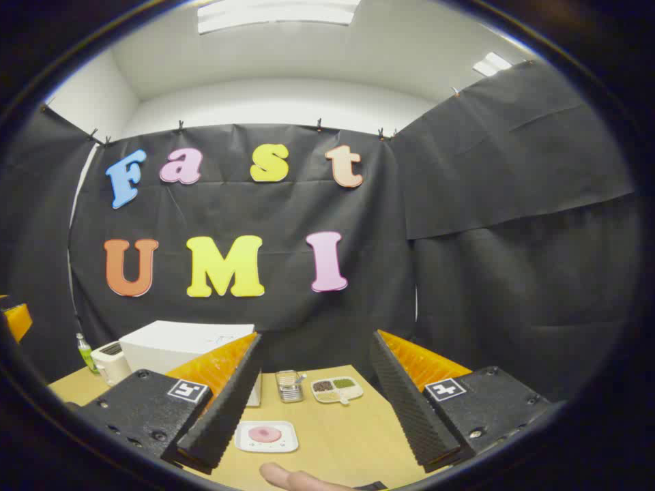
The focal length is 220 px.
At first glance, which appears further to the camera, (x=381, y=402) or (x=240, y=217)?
(x=240, y=217)

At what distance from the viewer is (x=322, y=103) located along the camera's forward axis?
1.264 meters

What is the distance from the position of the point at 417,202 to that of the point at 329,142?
0.617m

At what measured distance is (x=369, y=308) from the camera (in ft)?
3.538

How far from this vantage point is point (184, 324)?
2.237 ft

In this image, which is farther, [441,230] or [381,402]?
[441,230]

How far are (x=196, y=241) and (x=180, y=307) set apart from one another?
0.357 metres

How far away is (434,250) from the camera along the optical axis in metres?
0.988

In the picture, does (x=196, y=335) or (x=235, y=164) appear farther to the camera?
(x=235, y=164)

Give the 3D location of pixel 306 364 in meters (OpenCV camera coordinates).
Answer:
(-0.095, 0.674, 0.955)

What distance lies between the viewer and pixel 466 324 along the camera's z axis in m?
0.768

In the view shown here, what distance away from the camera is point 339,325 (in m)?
1.029

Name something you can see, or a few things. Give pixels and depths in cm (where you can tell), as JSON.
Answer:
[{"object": "tabletop", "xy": [347, 437]}, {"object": "small clear box", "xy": [289, 386]}, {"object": "microwave oven", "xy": [177, 348], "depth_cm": 46.2}, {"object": "white plate", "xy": [266, 437]}, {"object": "small white box", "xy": [110, 361]}]

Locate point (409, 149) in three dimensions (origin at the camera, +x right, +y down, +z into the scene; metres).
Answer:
(0.480, -0.622, 1.093)

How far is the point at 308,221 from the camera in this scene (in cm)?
106.9

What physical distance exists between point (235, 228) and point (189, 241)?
0.232 meters

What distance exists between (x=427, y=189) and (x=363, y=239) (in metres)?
0.448

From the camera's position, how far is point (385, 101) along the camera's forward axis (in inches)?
55.78
